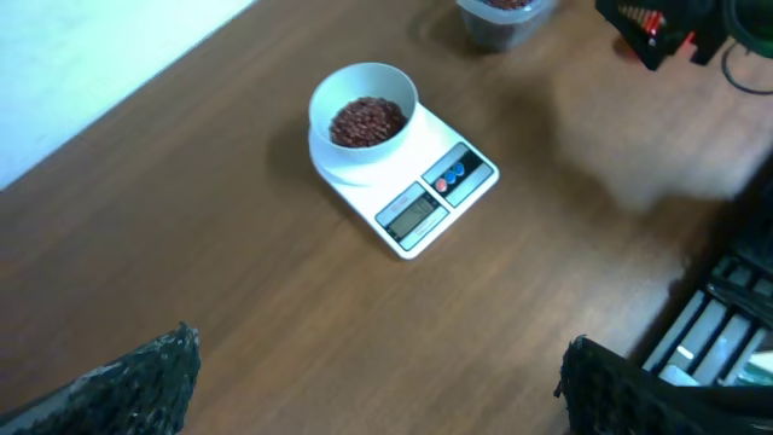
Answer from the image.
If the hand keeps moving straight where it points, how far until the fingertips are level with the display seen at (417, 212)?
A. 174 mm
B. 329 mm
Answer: B
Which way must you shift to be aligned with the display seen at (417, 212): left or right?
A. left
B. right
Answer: B
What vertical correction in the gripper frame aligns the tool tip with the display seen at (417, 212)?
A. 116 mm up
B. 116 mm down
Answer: B
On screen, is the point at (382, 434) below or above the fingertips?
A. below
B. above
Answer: A
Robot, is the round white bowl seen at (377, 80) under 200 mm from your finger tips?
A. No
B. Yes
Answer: A
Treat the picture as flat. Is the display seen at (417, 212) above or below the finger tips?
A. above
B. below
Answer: A
